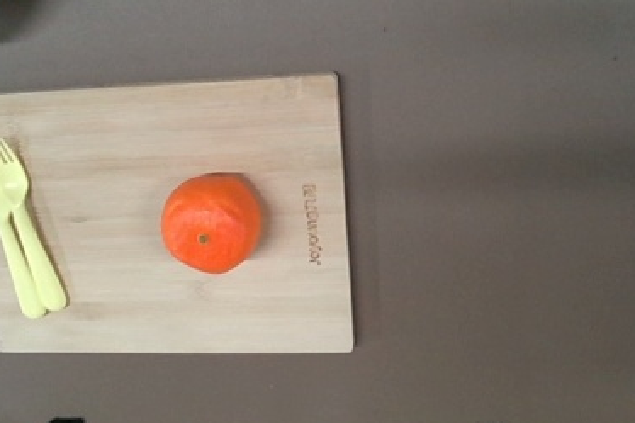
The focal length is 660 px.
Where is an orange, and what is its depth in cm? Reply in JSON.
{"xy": [213, 219], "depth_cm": 47.4}
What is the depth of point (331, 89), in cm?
49.0
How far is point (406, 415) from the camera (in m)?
0.60
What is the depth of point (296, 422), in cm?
61.8
